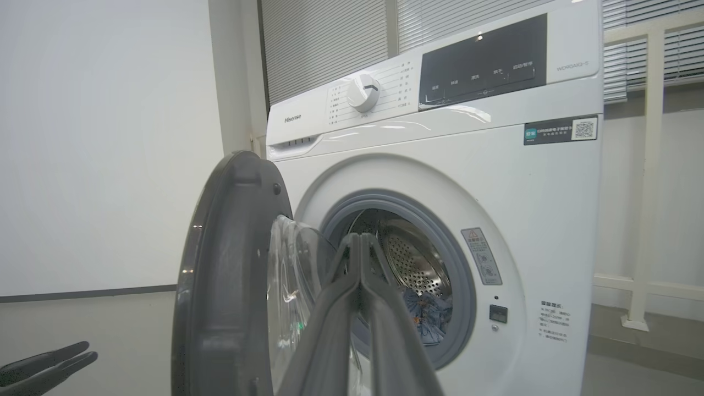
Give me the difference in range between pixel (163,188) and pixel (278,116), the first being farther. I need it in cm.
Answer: Roughly 85.0 cm farther from the camera.
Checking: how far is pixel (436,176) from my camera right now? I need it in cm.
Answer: Roughly 40.2 cm.
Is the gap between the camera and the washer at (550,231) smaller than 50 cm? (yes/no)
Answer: Yes.
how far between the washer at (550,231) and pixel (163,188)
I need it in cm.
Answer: Approximately 175.8 cm.
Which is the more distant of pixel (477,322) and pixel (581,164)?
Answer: pixel (477,322)
